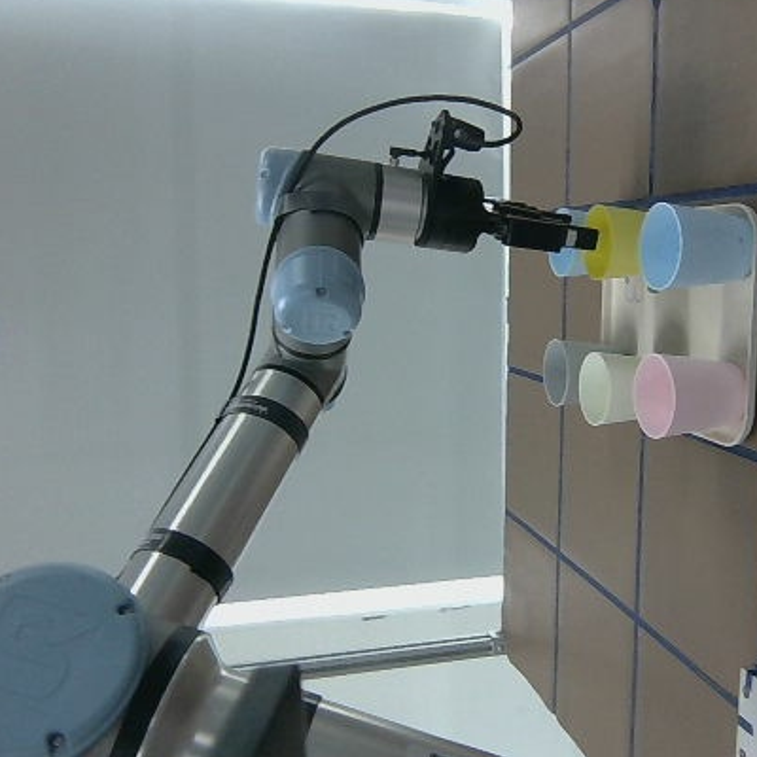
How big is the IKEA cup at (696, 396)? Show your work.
Actual size: about 10.0 cm
Edge pixels: (634, 396), (746, 396)
Apparent size = 746 - 634 = 112 px
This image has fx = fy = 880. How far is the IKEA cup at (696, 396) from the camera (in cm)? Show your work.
Distance = focal length * actual size / apparent size = 880 * 10.0 / 112 = 78.6 cm
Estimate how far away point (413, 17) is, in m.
2.198
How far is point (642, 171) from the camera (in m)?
0.981
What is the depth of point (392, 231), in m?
0.818
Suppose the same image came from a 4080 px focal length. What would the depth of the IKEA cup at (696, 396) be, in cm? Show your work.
Distance = focal length * actual size / apparent size = 4080 * 10.0 / 112 = 364.3 cm
